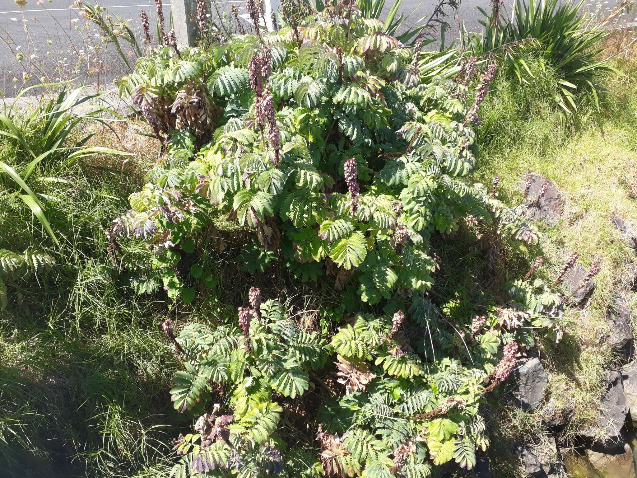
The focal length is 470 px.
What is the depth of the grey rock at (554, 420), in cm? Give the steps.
Edges: (542, 419), (569, 417)
Physical size ≈ 21.4 cm
Size in the image = √((569 - 542)² + (419 - 417)²) = 27 px
Distance from the camera = focal length · physical size / size in the image = 470 · 21.4 / 27 = 372.5 cm
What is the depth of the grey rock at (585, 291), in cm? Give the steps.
Edges: (569, 270), (588, 297)
Physical size ≈ 30.1 cm
Size in the image = √((588 - 569)² + (297 - 270)²) = 33 px
Distance from the camera = focal length · physical size / size in the image = 470 · 30.1 / 33 = 428.7 cm
